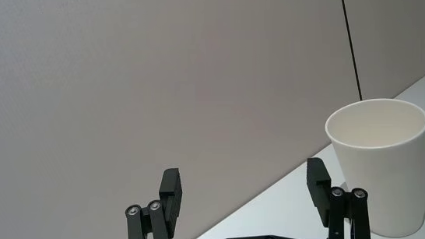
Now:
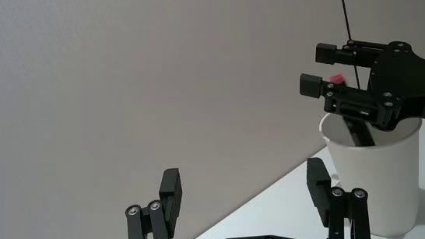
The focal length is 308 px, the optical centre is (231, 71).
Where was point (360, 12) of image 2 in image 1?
[361, 13]
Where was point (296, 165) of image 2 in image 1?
[297, 166]
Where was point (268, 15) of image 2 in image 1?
[268, 16]
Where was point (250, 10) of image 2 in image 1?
[250, 11]
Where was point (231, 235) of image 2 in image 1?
[232, 234]
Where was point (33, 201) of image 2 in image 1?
[33, 202]
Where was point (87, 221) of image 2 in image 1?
[87, 222]
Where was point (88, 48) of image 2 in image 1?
[88, 49]
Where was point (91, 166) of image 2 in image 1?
[91, 167]
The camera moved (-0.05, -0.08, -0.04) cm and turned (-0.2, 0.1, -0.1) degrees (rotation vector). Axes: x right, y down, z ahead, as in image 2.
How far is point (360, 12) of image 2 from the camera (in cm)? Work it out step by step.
In image 1: (361, 13)
Lens distortion: small
With the camera's turn undone = (361, 13) rotated by (0.2, -0.1, 0.1) degrees = (361, 12)
Disparity in x = 361 - 360 = 1 px, too small to triangulate
Depth by eye ~ 47.5 cm
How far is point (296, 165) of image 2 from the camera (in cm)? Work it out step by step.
In image 1: (297, 166)
Lens distortion: small
With the camera's turn undone = (297, 166) rotated by (0.2, -0.1, 0.1) degrees = (296, 165)
Disparity in x = 296 - 296 = 0 px, too small to triangulate
Depth by eye ~ 44.5 cm
